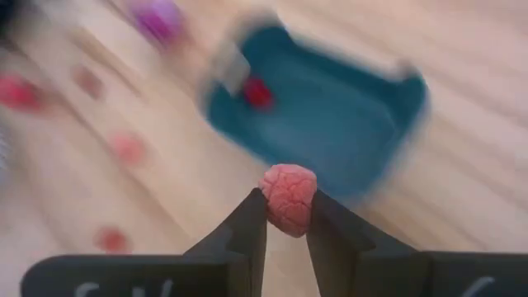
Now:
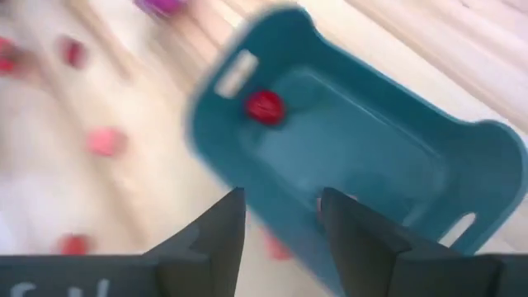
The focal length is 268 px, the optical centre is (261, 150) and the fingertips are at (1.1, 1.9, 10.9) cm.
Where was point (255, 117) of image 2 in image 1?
[254, 106]
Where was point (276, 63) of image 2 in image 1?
[264, 66]
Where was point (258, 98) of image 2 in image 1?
[254, 92]
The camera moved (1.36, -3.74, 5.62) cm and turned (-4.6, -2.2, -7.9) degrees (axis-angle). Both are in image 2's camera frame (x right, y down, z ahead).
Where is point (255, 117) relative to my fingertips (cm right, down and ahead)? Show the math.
Same point in image 1: (254, 106)
Lens distortion: small
Without the rotation = (254, 106) rotated by (4.6, 2.2, 7.9) degrees = (272, 84)
Disparity in y = 84 − 117 = -33 px
Pixels from centre = 84 − 150 = -66 px
Depth = (focal length × move down − pixels from centre × move ahead) / disparity = (268 × (-3.74) − (-66) × 5.62) / (-33) = (-1002.32 − (-370.92)) / (-33) = -631.4 / (-33) = 19.1 cm
Right of the camera = (x − centre x) × depth / focal length = (255 − 261) × 19.1 / 268 = -0.4 cm
Down from the camera = (y − centre y) × depth / focal length = (117 − 150) × 19.1 / 268 = -2.4 cm
Offset = (right, down, depth) − fingertips = (-0.4, -2.4, 19.1) − (1.1, 1.9, 10.9) = (-1.5, -4.3, 8.2) cm
Between the fingers? no
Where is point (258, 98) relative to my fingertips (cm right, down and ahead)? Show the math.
Same point in image 1: (254, 92)
Lens distortion: small
Without the rotation = (254, 92) rotated by (4.6, 2.2, 7.9) degrees = (274, 69)
Disparity in y = 69 − 98 = -29 px
Pixels from centre = 69 − 150 = -81 px
Depth = (focal length × move down − pixels from centre × move ahead) / disparity = (268 × (-3.74) − (-81) × 5.62) / (-29) = (-1002.32 − (-455.22)) / (-29) = -547.1 / (-29) = 18.9 cm
Right of the camera = (x − centre x) × depth / focal length = (258 − 261) × 18.9 / 268 = -0.2 cm
Down from the camera = (y − centre y) × depth / focal length = (98 − 150) × 18.9 / 268 = -3.7 cm
Offset = (right, down, depth) − fingertips = (-0.2, -3.7, 18.9) − (1.1, 1.9, 10.9) = (-1.3, -5.6, 8.0) cm
Between the fingers? no
